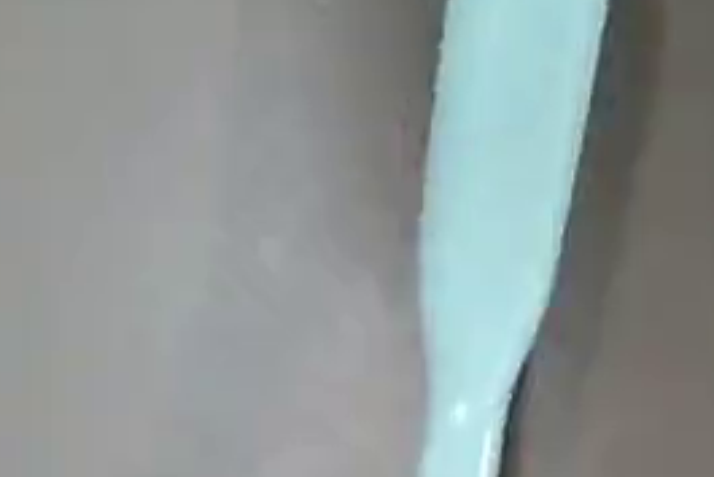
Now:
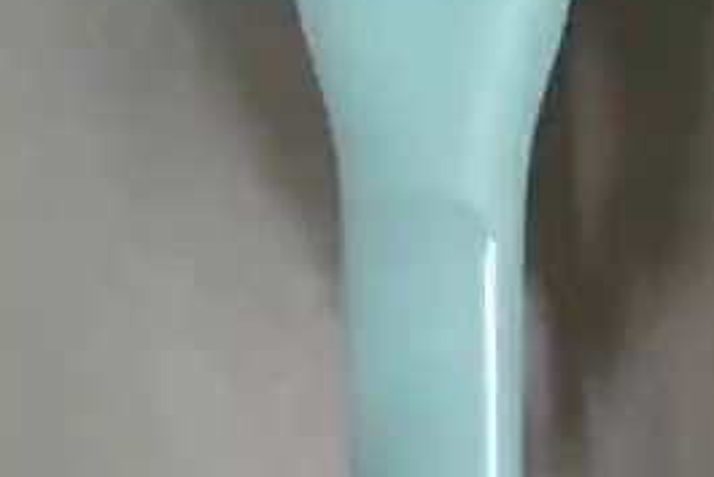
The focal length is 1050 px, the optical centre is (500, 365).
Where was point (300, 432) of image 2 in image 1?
out of view
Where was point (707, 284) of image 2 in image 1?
[582, 425]
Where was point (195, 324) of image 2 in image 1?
[286, 413]
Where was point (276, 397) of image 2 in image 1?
[325, 462]
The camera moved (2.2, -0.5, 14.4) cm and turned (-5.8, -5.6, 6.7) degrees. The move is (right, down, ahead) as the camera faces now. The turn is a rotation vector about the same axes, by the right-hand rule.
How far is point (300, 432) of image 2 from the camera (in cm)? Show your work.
Same point in image 1: out of view, so can't triangulate
Estimated depth ≈ 20.5 cm
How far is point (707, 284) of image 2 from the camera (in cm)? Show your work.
Same point in image 1: (582, 425)
Lens distortion: small
Without the rotation = (582, 425) rotated by (5.8, 5.6, -6.7) degrees = (687, 303)
Parallax in x = 687 - 707 = -20 px
Pixels from centre = 687 - 500 = 187 px
Depth = (focal length × move right - pixels from centre × move ahead) / parallax = (1050 × 2.2 - 187 × 14.4) / (-20) = (2310 - 2692.8) / (-20) = -382.8 / (-20) = 19.1 cm
